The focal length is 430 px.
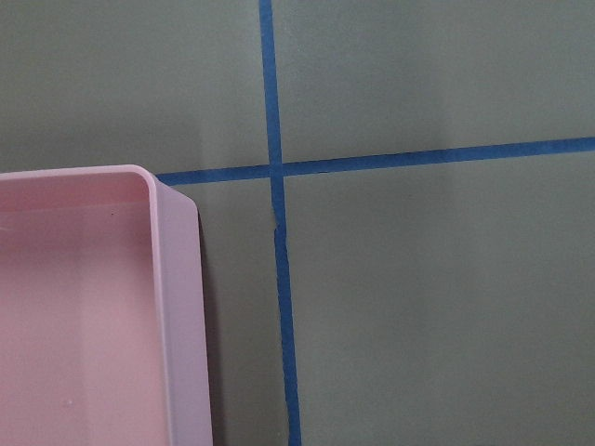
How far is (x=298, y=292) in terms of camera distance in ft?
1.10

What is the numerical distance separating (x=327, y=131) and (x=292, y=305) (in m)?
0.14

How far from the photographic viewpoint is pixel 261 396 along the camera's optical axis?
1.102 ft

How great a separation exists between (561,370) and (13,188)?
403mm

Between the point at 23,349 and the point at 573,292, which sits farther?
the point at 23,349

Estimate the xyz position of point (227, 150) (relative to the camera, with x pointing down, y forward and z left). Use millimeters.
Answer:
(-57, 340, 56)

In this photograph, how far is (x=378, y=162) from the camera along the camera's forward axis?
333mm

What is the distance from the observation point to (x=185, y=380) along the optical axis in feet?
0.88

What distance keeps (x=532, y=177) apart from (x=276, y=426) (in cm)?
27.4

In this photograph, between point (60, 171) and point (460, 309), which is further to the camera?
point (460, 309)

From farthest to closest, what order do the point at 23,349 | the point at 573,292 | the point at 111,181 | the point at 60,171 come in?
the point at 23,349, the point at 573,292, the point at 111,181, the point at 60,171

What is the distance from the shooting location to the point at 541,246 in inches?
12.78

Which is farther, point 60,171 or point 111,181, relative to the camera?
point 111,181

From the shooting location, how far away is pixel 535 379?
0.32 meters

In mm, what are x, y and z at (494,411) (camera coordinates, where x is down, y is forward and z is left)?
(144, 325, -148)

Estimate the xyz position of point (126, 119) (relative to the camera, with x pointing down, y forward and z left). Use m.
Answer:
(-0.082, 0.345, 0.138)

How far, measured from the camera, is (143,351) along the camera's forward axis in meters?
0.34

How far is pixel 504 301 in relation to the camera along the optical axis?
326 mm

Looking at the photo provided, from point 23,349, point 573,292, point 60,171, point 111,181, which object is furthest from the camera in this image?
point 23,349

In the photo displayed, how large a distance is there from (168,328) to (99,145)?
18.3cm

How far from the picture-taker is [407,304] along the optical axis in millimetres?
330

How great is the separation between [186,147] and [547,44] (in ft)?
0.95

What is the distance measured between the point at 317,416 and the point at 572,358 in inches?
7.78
